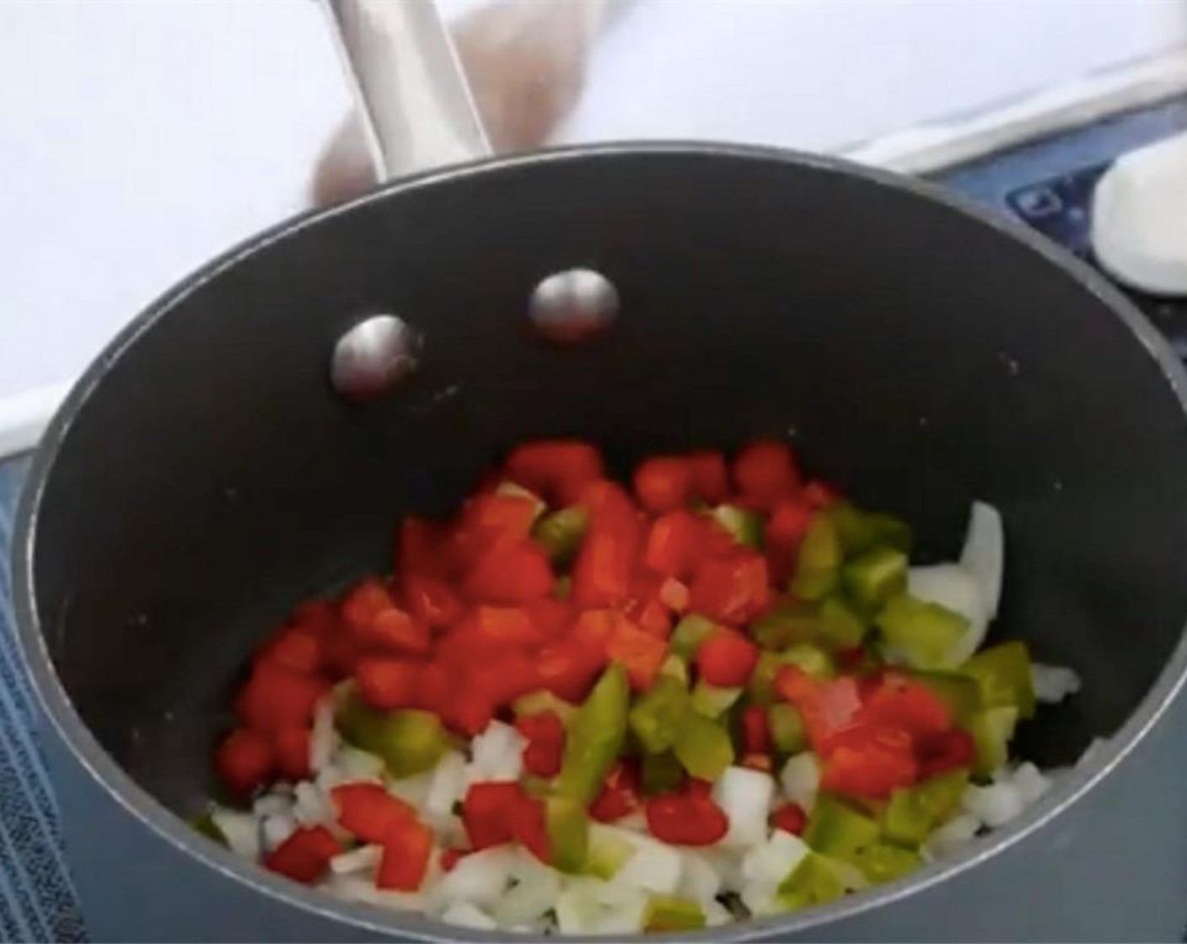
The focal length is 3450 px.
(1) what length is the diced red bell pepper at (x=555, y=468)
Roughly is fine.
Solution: around 16 millimeters
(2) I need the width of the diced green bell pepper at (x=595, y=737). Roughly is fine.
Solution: around 8 millimeters
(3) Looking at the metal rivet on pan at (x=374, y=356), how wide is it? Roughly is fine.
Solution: around 16 millimeters
